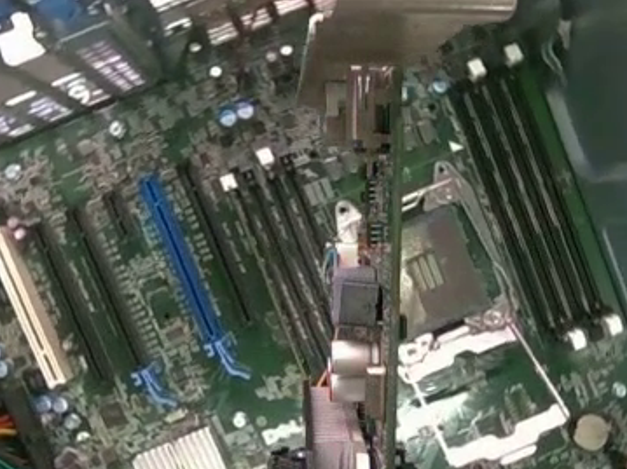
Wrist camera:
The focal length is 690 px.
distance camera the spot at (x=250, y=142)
35.6 centimetres

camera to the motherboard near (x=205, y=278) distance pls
35.5 centimetres

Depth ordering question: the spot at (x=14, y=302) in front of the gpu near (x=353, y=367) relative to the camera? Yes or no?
no

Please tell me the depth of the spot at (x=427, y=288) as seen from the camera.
35.9 centimetres

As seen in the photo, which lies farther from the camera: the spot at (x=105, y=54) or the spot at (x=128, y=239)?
the spot at (x=128, y=239)

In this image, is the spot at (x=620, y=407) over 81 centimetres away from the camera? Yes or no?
no

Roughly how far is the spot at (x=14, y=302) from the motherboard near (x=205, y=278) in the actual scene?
9.5 centimetres

